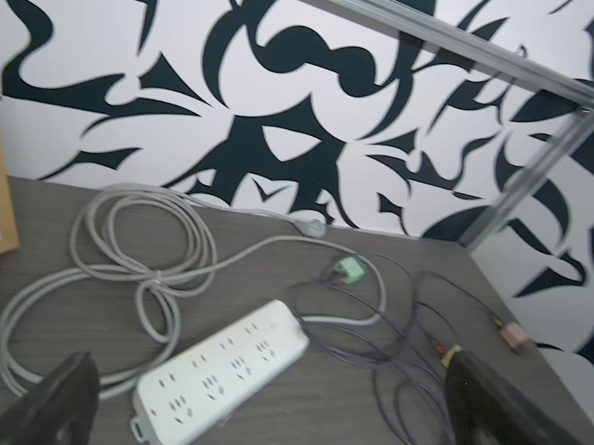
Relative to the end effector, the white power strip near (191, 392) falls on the left.
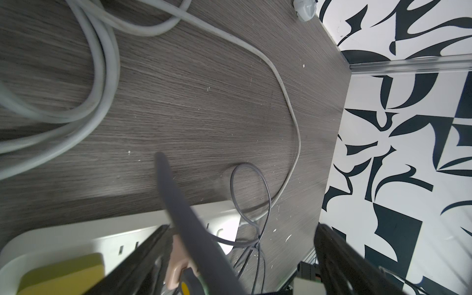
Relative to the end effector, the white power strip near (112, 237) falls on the left.
